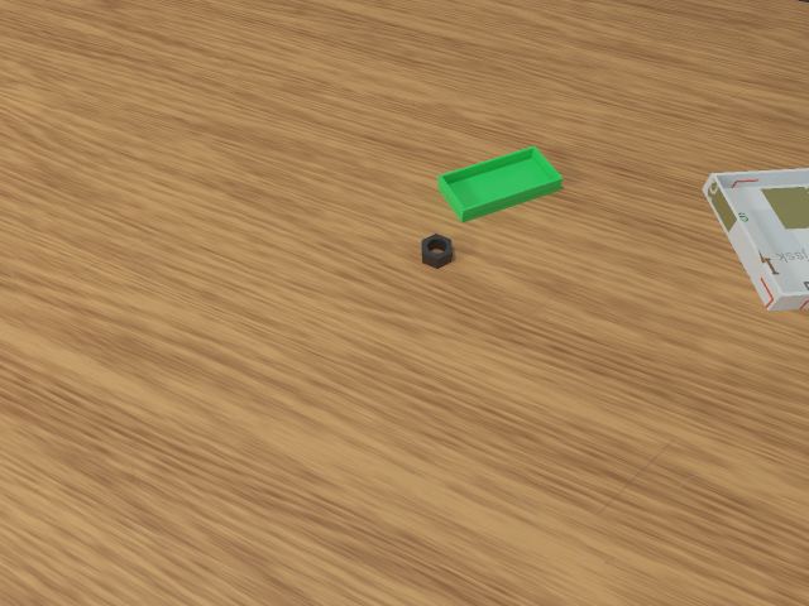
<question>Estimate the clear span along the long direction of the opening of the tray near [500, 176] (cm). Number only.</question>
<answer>6</answer>
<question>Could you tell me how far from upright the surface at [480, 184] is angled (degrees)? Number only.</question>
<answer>90</answer>
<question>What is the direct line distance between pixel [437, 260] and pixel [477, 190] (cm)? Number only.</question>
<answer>7</answer>
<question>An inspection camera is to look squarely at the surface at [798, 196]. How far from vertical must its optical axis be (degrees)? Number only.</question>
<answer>0</answer>
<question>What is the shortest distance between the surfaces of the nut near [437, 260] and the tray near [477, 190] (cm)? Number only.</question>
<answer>2</answer>
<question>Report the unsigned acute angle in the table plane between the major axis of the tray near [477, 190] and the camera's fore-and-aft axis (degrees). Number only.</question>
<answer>67</answer>
